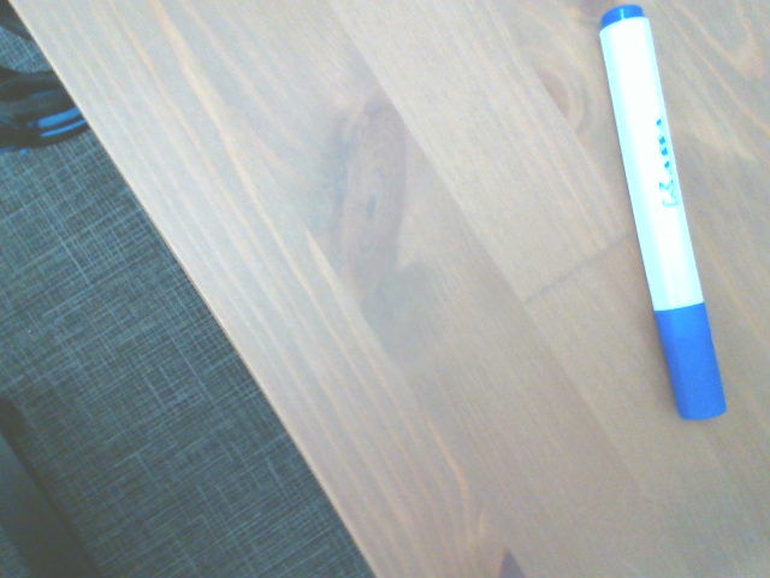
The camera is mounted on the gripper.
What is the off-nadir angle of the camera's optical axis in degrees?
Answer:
Roughly 2°
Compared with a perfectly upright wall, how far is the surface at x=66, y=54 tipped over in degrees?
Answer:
Roughly 90°
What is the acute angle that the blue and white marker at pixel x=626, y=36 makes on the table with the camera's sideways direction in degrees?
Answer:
Roughly 80°
